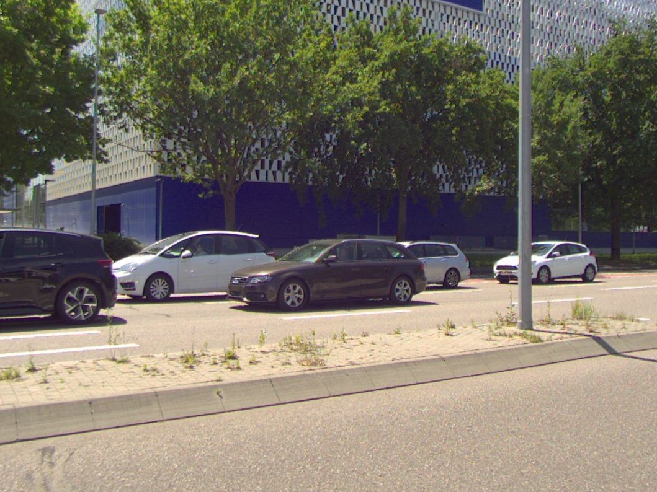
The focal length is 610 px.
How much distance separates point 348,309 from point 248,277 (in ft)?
6.74

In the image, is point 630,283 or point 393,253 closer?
point 393,253

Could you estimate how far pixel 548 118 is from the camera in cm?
3654

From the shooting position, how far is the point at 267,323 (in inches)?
367

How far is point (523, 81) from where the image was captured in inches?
324

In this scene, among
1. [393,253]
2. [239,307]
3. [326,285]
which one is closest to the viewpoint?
[239,307]

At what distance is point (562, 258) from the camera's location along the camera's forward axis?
2250 cm

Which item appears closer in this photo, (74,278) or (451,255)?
(74,278)

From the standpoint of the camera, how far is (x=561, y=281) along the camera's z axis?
20.2 meters

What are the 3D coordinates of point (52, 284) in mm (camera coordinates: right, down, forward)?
(-4429, 603, 9456)

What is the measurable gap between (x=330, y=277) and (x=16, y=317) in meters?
5.92

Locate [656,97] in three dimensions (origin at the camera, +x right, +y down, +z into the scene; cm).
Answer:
(2378, -1048, 4666)

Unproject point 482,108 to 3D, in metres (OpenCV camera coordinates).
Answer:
(7.13, -6.21, 29.23)

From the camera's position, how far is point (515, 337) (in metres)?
7.16

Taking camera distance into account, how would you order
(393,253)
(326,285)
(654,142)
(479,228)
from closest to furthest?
(326,285) → (393,253) → (654,142) → (479,228)

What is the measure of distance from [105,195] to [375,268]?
136 ft

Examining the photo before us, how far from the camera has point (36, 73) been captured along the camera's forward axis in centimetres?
2413

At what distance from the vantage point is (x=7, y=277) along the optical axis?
8.94m

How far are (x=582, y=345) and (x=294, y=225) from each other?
3918 centimetres

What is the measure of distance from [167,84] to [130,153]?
22333mm

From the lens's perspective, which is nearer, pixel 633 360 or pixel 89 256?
pixel 633 360

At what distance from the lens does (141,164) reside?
136 feet

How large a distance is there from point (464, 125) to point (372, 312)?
19.8 meters
